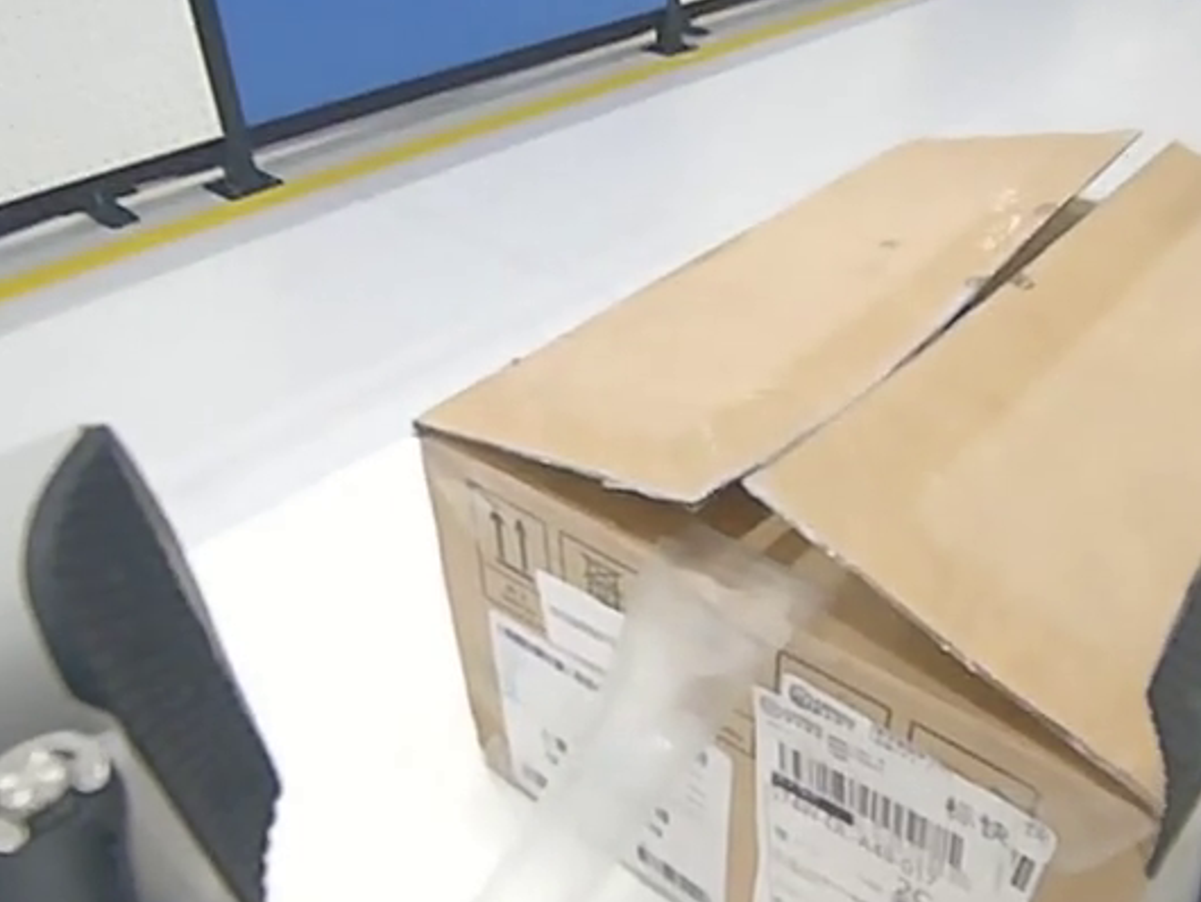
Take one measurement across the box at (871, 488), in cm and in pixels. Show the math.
Real size: about 33.1 cm
Edge pixels: (676, 899), (1039, 136)
Apparent size = sqrt((1039 - 676)^2 + (899 - 136)^2) = 845 px
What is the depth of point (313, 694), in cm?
45.5
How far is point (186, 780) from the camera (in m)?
0.09
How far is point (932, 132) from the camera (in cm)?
282.4
